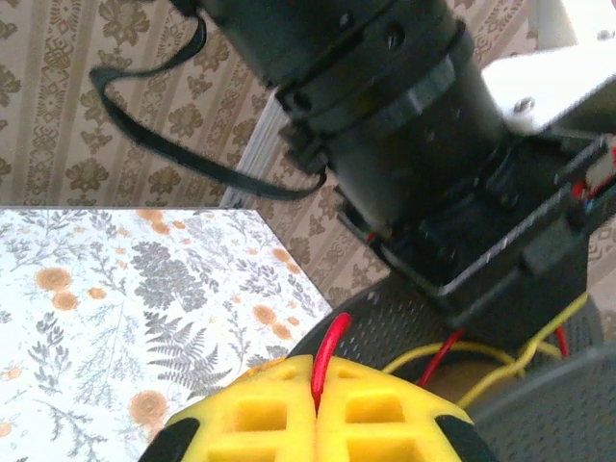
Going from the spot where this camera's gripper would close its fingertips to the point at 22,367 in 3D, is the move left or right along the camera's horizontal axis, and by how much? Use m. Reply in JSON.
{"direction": "left", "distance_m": 0.308}

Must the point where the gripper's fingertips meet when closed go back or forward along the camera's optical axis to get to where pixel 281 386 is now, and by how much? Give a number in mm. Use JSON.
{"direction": "back", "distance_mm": 19}

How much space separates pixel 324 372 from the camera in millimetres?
78

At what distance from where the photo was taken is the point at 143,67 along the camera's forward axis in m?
0.588

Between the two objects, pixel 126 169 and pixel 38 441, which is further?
pixel 126 169

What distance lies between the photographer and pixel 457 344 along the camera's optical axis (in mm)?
135

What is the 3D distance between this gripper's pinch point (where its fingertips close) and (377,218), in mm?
52

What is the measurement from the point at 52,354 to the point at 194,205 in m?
0.479

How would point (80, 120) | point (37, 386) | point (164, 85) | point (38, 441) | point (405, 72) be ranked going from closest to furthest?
point (405, 72) → point (38, 441) → point (37, 386) → point (80, 120) → point (164, 85)

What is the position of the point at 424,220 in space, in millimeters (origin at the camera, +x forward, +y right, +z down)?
(114, 35, -3)

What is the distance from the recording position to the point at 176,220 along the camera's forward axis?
2.319 feet

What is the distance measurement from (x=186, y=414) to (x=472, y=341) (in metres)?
0.106

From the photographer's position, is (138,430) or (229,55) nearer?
(138,430)

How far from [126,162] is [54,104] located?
152 mm

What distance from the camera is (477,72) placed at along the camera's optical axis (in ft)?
0.354

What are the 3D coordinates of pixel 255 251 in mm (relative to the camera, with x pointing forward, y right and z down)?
(753, -110, 42)

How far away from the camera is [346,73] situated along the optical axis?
3.61 inches

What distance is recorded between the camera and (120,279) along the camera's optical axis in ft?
1.780

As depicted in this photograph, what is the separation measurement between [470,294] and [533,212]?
0.026 meters

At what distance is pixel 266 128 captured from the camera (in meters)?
0.801

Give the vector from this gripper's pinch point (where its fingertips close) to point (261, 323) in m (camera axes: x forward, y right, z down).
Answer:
(0.517, -0.082, 0.116)

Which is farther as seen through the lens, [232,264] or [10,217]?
[232,264]

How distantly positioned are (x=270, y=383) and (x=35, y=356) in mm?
457

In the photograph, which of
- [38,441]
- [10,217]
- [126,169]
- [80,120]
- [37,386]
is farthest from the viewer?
[126,169]

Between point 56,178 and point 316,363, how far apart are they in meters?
0.704

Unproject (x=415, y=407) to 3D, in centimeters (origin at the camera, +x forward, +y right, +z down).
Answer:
(6.6, 1.9, 3.1)

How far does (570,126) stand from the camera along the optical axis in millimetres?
117
